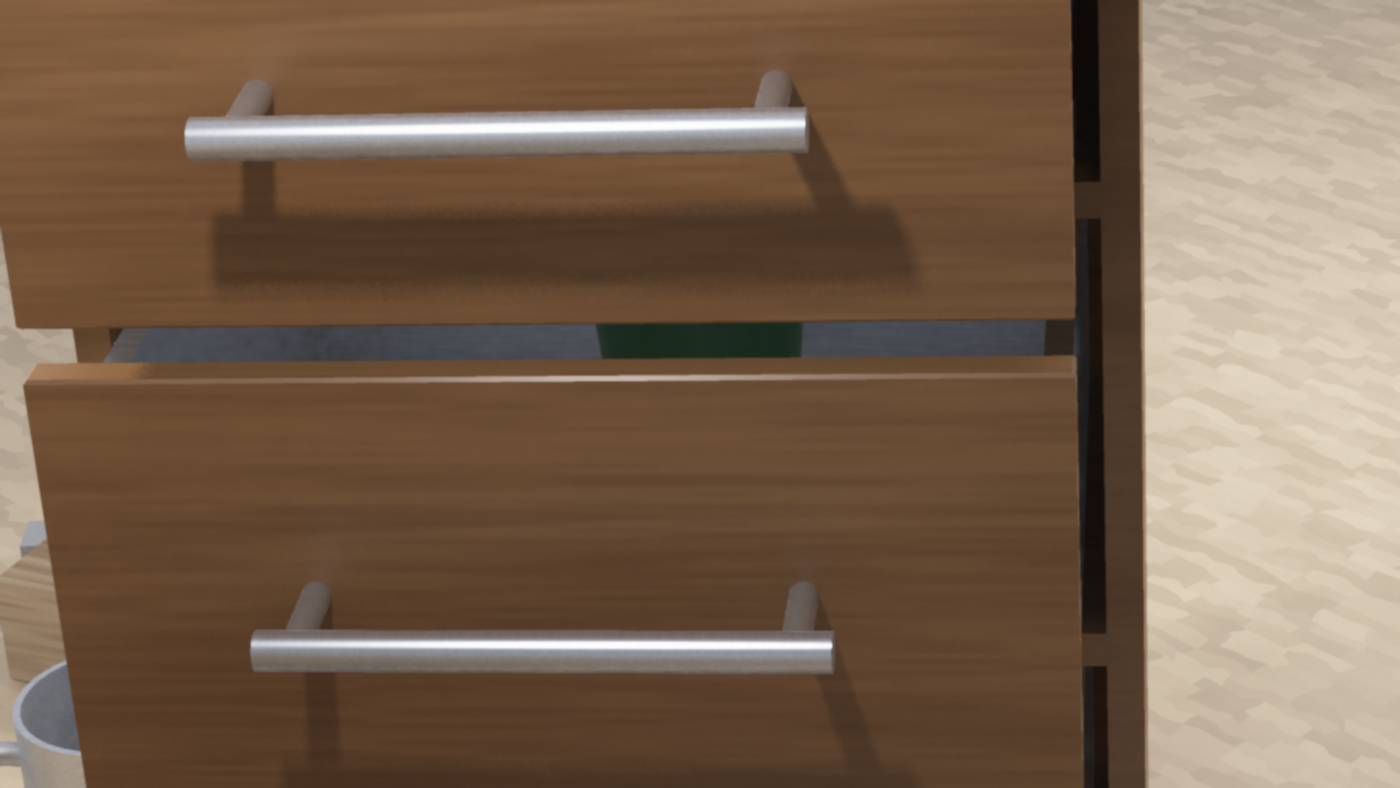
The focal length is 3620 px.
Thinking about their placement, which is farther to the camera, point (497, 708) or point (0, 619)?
point (0, 619)

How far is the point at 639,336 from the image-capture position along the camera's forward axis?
1071mm

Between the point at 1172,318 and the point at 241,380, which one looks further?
the point at 1172,318

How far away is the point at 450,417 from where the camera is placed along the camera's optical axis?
36.96 inches

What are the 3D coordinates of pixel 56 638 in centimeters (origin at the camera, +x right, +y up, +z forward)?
(-29.2, -11.1, 164.3)

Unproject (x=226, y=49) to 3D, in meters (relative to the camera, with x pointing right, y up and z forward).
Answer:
(-0.118, 0.086, 0.902)

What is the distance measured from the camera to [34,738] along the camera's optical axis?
4.727 ft

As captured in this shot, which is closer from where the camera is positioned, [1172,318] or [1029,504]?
[1029,504]

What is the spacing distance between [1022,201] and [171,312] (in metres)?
0.22

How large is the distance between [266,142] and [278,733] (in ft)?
0.63

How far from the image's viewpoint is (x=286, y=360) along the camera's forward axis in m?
1.19

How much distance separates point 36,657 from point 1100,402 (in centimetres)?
64.6

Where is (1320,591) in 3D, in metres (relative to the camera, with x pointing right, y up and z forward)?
(0.286, -0.091, 1.668)

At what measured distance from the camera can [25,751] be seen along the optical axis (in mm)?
1447

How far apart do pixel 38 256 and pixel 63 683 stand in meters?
0.59

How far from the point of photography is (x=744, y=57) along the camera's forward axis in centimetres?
88.8

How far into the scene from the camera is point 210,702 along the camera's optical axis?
986mm

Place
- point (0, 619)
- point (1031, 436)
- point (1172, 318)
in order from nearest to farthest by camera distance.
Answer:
point (1031, 436)
point (0, 619)
point (1172, 318)

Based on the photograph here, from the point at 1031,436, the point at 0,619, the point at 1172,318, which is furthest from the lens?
the point at 1172,318

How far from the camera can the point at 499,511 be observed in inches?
37.38

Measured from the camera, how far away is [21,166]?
0.92 m

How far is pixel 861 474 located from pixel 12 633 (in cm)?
80.8

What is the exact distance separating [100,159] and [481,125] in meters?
0.11
